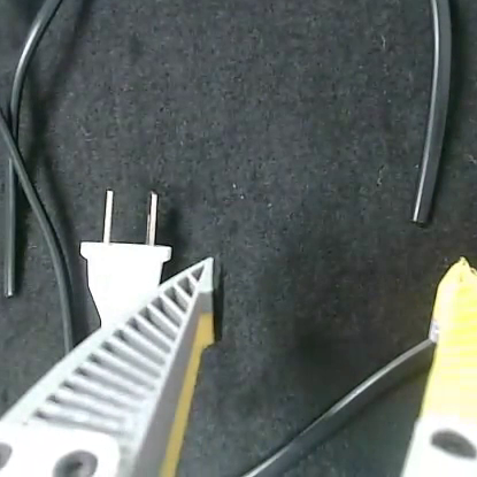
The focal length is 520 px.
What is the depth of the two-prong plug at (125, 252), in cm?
13.9
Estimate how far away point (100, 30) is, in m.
0.18
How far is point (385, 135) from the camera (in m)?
0.15
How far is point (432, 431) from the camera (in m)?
0.07
